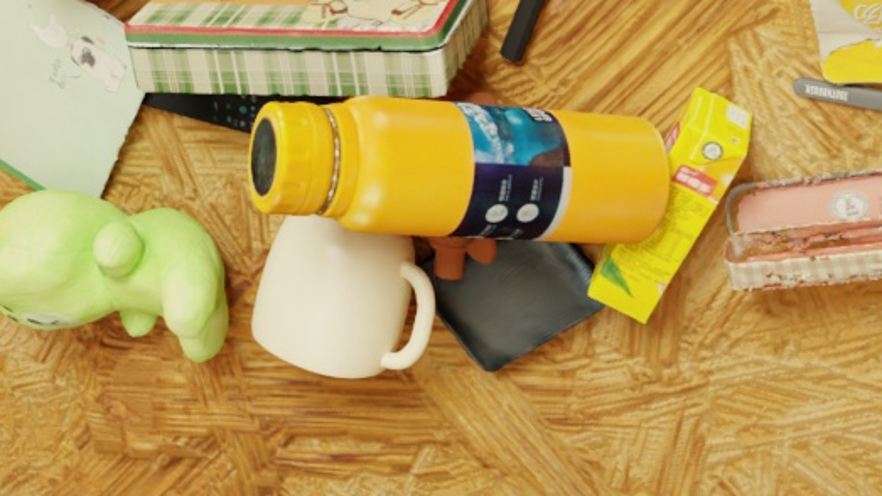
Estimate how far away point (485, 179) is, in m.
0.837
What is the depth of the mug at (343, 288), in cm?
100.5
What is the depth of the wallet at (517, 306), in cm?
101.0
